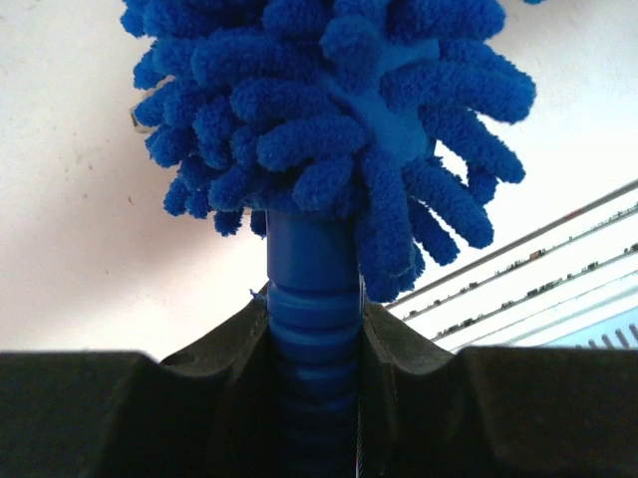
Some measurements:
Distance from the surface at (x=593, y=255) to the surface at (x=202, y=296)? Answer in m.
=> About 0.380 metres.
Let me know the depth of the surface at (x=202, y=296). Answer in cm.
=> About 43.6 centimetres.
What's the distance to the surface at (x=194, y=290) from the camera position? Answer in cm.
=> About 43.7 centimetres.
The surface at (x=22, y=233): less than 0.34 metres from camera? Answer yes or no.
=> No.
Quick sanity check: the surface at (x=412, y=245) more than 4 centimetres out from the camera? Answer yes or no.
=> Yes.
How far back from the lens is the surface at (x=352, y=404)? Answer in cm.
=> About 10.5 centimetres.
